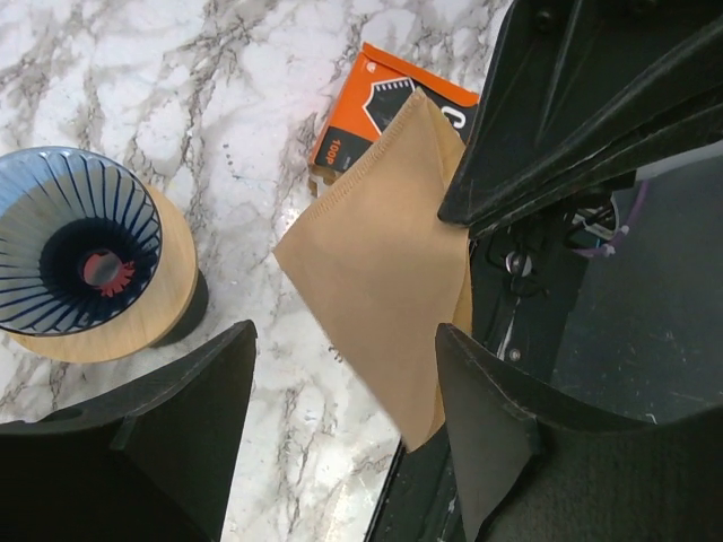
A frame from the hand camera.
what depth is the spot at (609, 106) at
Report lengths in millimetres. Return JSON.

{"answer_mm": 116}

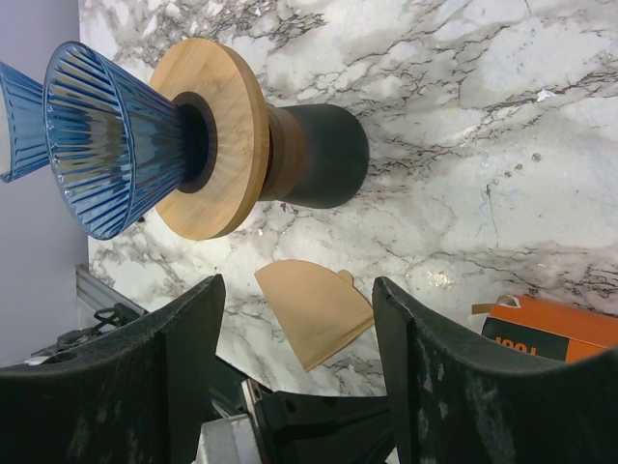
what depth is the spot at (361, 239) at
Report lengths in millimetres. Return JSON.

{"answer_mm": 329}

